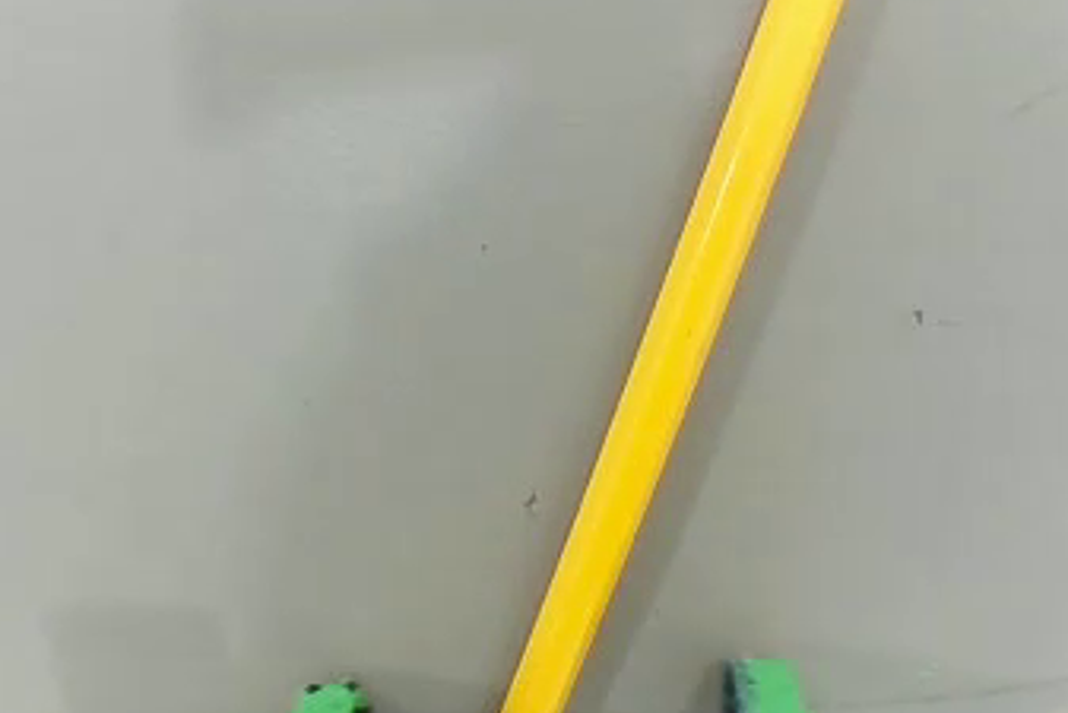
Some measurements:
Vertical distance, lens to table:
5in.
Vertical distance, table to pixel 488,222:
0in.
